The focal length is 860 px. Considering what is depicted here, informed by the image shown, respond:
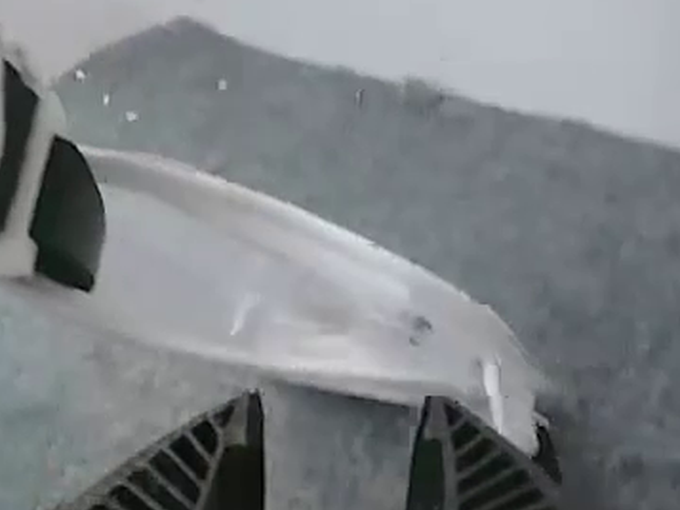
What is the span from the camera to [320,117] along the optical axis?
0.555 meters

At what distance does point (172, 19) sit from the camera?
2.349 ft

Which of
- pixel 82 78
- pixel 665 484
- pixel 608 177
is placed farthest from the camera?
pixel 82 78

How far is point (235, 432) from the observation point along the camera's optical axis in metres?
0.119

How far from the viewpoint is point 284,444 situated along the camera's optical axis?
0.366 m

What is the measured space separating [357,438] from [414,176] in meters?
0.179

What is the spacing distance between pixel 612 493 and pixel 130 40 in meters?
0.521

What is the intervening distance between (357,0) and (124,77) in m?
0.194

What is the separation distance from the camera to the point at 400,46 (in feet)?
1.848

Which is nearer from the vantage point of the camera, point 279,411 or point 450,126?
point 279,411

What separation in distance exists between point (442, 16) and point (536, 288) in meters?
0.203

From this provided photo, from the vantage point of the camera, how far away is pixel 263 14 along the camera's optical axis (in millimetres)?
634

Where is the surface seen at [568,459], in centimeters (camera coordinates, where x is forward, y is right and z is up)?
(33.6, 8.9, -8.0)

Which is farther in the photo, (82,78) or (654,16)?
(82,78)

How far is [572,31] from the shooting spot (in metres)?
0.471

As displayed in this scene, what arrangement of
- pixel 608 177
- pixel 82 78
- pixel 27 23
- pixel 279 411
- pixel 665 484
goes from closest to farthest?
pixel 665 484 < pixel 279 411 < pixel 608 177 < pixel 82 78 < pixel 27 23

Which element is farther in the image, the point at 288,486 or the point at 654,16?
the point at 654,16

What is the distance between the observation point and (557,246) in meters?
0.423

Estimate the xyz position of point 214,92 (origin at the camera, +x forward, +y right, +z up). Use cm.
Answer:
(60.3, -8.9, 11.5)

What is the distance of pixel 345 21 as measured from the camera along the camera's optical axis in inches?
22.86

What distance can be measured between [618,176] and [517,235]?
0.230ft

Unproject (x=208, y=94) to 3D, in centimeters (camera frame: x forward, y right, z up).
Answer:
(60.2, -9.2, 11.3)

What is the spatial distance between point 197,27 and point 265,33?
7.1cm
